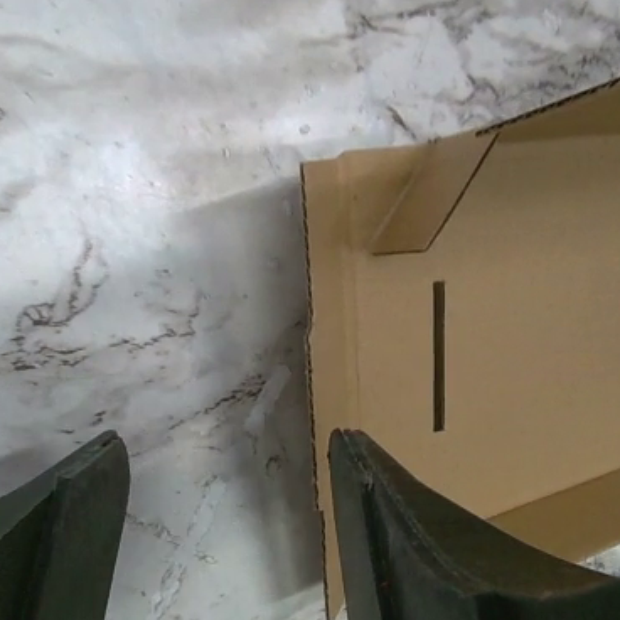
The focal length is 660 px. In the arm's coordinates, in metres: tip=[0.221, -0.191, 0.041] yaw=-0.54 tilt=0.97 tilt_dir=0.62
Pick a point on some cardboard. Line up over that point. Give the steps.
Cardboard: at (551, 290)
Where the gripper would land: (173, 430)
Gap right in the picture ≈ 0.132 m
Gap up in the picture ≈ 0.041 m
Picture right, in the arm's axes = (cos(yaw), sin(yaw)) = (cos(-0.54), sin(-0.54)) = (0.858, -0.514)
Picture up, in the arm's axes = (-sin(yaw), cos(yaw)) = (0.514, 0.858)
Move = gap right × picture right + gap up × picture up = 0.132 × (0.858, -0.514) + 0.041 × (0.514, 0.858) = (0.134, -0.033) m
Target = tip + move = (0.221, -0.191) + (0.134, -0.033) = (0.355, -0.224) m
Distance to move = √(0.134² + (-0.033)²) = 0.138 m
Lined up before the move (within 0.02 m)? 0.138 ≥ 0.02, so no
